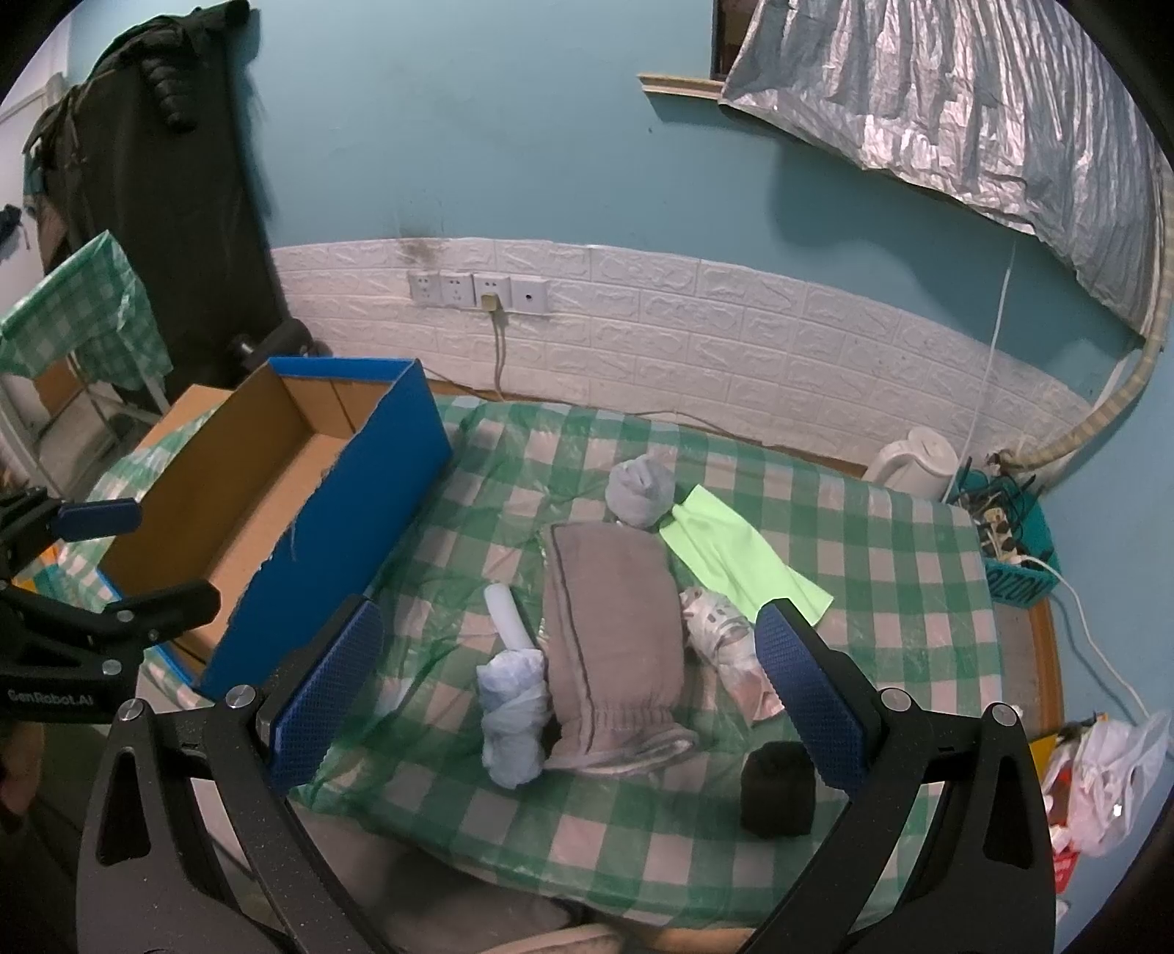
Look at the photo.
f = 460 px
I need to know which of the folded grey-brown cloth seen at (613,624) and the white roll seen at (505,610) is farther from the camera.
The white roll
I need to know which of the grey sock ball seen at (640,490) and the patterned sock seen at (723,639) is farther from the camera.
The grey sock ball
I need to know which of the green checked table seen at (896,544) and the black sock roll seen at (778,789) is farther from the camera.
The green checked table
I need to know which of the lime green cloth seen at (738,547) and the white kettle seen at (918,463) is farther from the camera.
The white kettle
Jaw opening for the grey sock ball seen at (640,490)? [centimetres]
6.1 cm
The black sock roll seen at (778,789) from the patterned sock seen at (723,639), distance? [centimetres]
11.5 cm
